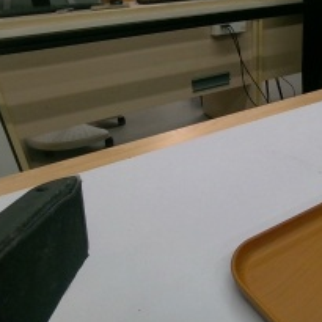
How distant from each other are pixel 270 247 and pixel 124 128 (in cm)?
200.0

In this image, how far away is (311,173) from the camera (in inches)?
13.68

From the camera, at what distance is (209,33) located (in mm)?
1483

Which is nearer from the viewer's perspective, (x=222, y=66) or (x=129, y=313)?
(x=129, y=313)

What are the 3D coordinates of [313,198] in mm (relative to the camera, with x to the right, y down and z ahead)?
(145, 36, 307)

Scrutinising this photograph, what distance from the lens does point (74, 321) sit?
0.751 ft

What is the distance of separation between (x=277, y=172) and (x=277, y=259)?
0.138 metres

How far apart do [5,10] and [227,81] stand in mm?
1012

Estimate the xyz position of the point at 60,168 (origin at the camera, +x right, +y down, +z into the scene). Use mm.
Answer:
(-131, 11, 474)

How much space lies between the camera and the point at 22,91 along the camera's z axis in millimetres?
1317

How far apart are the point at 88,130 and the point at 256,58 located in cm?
96.3

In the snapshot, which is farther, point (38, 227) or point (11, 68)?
point (11, 68)

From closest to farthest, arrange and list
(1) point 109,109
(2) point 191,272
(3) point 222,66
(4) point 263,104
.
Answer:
(2) point 191,272, (1) point 109,109, (3) point 222,66, (4) point 263,104

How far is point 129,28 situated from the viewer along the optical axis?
3.516 feet

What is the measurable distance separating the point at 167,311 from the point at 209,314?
28 mm

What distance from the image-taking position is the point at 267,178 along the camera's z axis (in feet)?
1.153

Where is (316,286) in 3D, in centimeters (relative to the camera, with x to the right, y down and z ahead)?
(10.5, 8.5, 21.6)

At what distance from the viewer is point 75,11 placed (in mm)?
1342

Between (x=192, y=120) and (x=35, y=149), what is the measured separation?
93.0 cm

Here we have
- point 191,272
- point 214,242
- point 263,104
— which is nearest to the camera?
point 191,272

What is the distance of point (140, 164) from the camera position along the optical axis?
1.380 feet

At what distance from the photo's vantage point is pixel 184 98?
1573mm

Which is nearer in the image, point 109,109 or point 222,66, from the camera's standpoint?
point 109,109
